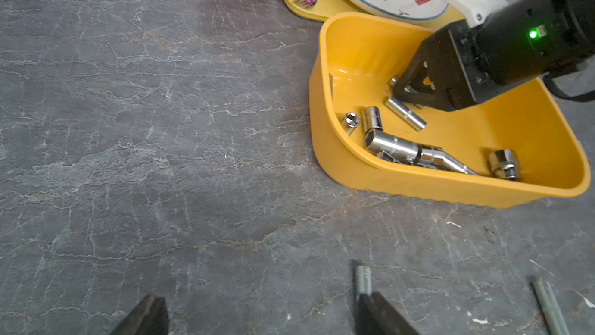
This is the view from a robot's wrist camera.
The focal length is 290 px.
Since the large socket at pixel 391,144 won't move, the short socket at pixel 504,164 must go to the left in the image to meet it.
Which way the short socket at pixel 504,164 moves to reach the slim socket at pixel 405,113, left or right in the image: left.
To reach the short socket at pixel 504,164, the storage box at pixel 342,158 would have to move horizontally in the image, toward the right.
